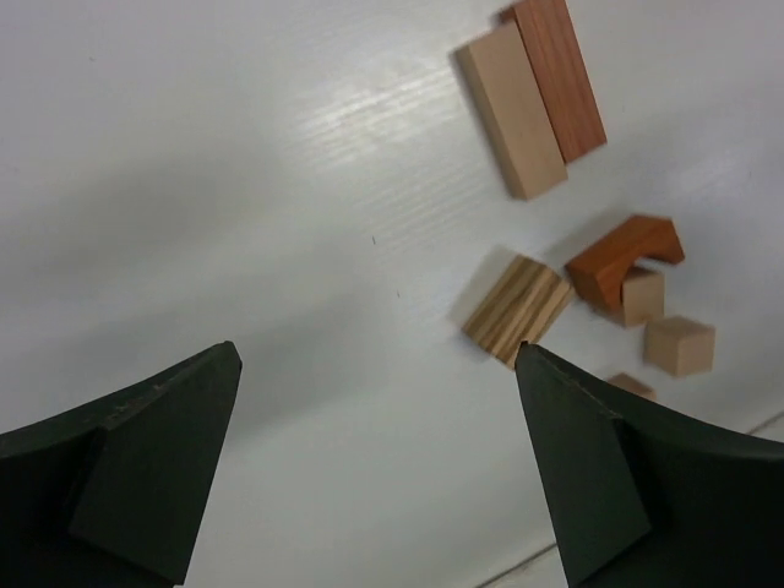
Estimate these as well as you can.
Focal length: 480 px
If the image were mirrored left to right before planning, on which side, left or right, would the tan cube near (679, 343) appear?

Left.

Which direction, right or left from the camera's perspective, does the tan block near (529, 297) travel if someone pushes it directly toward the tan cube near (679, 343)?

Right.

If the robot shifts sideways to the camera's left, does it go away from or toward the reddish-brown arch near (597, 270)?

Away from.

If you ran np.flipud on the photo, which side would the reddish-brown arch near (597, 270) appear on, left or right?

Right.

